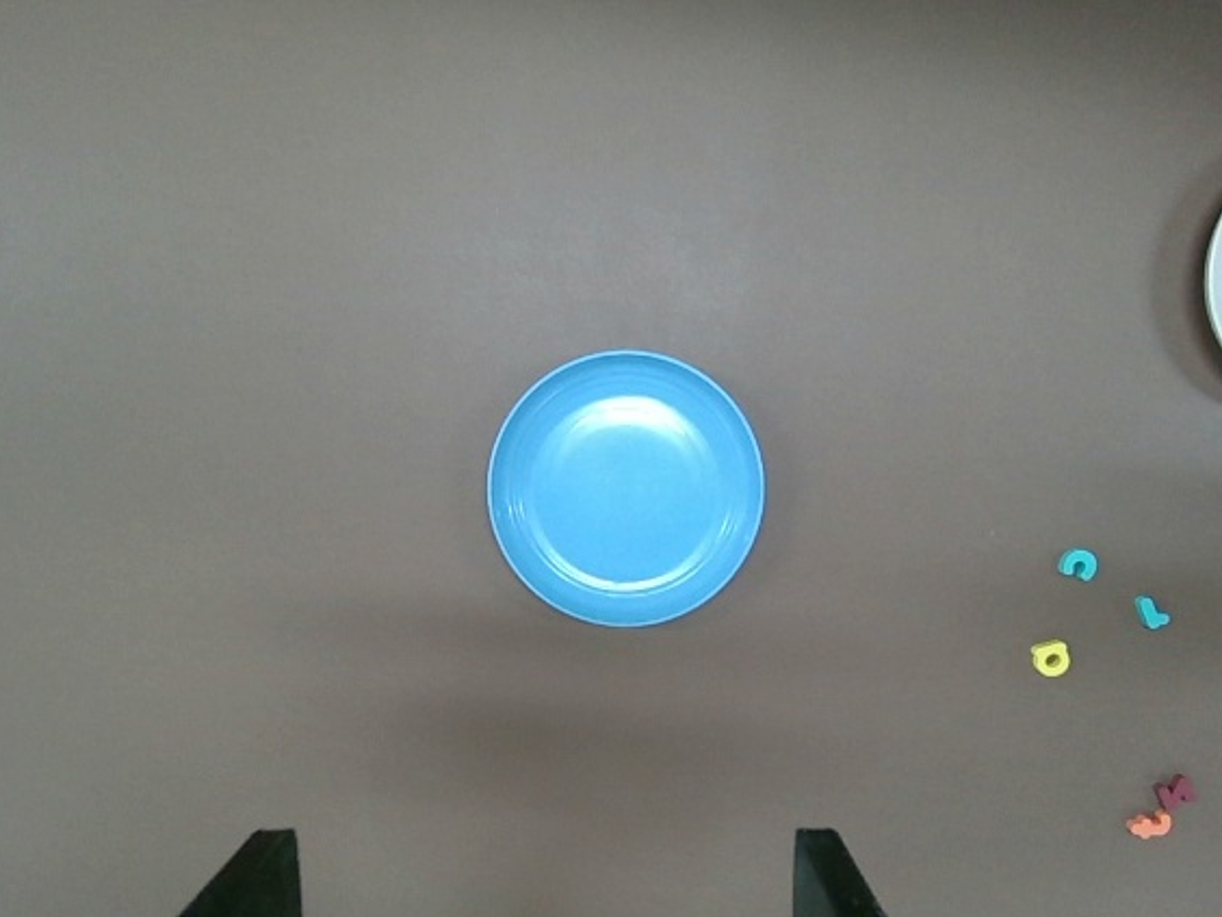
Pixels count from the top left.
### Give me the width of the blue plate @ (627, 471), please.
19.6 cm

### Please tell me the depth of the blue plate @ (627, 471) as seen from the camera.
61.3 cm

